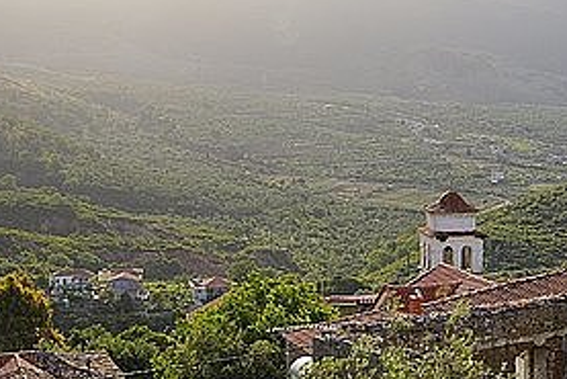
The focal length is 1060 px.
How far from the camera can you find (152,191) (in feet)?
248

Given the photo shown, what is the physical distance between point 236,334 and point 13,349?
49.3 ft

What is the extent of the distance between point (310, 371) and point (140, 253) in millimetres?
54143

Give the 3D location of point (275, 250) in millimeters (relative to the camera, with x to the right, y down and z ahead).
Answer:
(-453, 3612, 63134)

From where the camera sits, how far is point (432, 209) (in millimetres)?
38151

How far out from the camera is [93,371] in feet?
86.2

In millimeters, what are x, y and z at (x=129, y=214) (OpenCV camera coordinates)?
(-9780, 1545, 69001)

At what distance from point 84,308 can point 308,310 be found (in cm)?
2433

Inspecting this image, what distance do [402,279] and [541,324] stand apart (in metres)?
36.7

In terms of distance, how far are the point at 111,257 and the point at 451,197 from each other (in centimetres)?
2648

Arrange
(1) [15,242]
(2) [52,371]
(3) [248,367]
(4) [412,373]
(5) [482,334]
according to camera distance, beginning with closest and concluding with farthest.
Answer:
(4) [412,373], (5) [482,334], (3) [248,367], (2) [52,371], (1) [15,242]

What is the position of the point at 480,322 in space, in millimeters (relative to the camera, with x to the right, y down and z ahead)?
(1785, 1208, 9615)

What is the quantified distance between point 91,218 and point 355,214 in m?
20.9

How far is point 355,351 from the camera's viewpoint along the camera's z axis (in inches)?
302

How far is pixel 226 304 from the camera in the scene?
24672mm

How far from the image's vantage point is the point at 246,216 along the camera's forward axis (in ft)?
247

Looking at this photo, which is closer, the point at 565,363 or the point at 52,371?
the point at 565,363

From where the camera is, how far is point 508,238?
177 feet

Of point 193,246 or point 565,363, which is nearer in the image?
point 565,363

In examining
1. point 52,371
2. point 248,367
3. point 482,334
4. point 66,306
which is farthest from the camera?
point 66,306

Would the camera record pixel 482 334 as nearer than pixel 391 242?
Yes

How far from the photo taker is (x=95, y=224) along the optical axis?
6391 cm

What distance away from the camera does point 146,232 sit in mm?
65058
